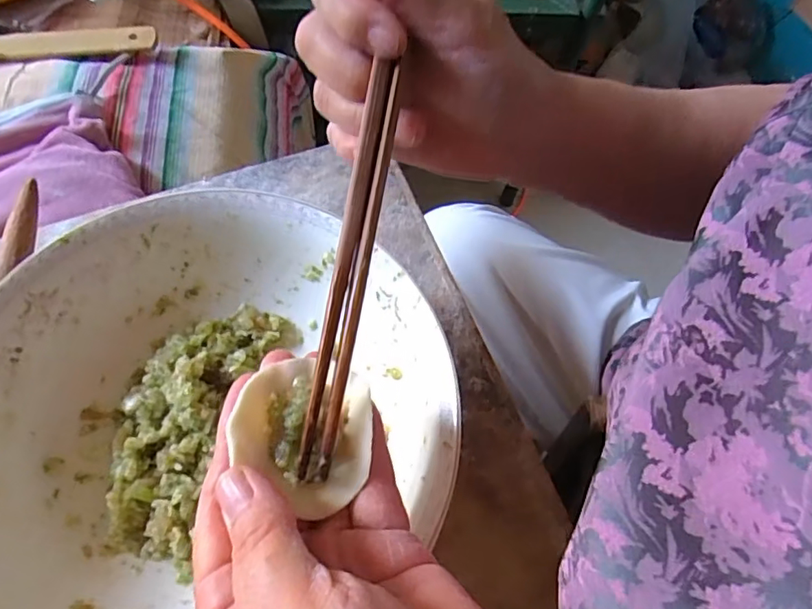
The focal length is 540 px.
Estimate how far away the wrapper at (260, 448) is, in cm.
19.1
